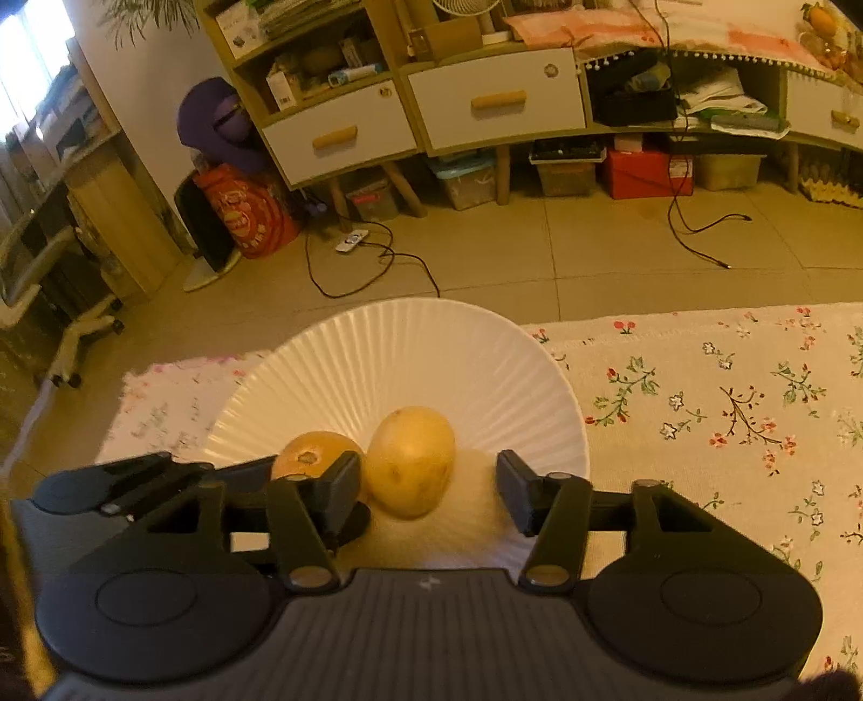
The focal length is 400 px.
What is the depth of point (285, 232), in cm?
117.7
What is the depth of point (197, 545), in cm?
5.8
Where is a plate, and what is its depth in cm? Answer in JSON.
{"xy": [457, 358], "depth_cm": 22.1}
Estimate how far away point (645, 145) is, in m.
0.753
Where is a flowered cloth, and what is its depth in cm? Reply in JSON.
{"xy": [738, 407], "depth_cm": 17.2}
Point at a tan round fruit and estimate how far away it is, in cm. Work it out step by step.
Location: (409, 461)
Opposite edges: (369, 445), (449, 476)
Span in the image = √((449 − 369)² + (476 − 445)²) = 86 px
True span ≈ 3.9 cm
Depth = focal length × true span / span in the image = 400 × 3.9 / 86 = 18.1 cm
